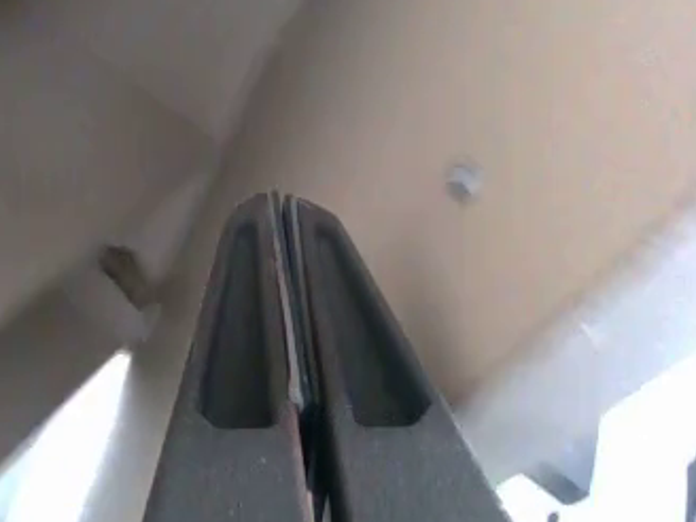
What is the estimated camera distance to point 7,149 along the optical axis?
0.391 m

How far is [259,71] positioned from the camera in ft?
1.544

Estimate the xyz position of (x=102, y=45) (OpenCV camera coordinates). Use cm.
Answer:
(-18.5, -16.4, 50.0)

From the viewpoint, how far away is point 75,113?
45.3 centimetres

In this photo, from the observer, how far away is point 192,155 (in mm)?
495

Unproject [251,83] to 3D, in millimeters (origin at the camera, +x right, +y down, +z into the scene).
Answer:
(-68, -124, 478)

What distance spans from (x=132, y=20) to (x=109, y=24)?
0.069 feet

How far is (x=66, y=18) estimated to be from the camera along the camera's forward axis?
0.496 m

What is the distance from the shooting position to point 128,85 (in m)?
0.505

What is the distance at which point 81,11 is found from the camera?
489mm

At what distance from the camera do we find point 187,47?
18.89 inches

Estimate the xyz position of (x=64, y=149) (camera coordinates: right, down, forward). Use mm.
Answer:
(-181, -72, 421)

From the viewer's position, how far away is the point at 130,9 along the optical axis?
47.6 cm
